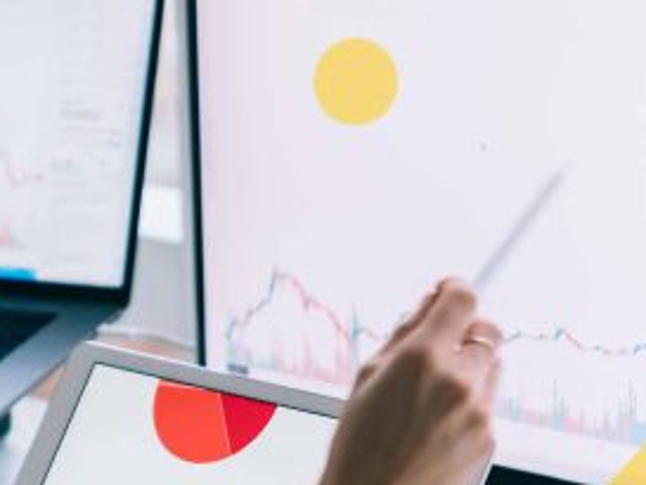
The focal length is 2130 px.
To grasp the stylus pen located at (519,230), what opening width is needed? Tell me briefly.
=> Best guess: 7 millimeters.
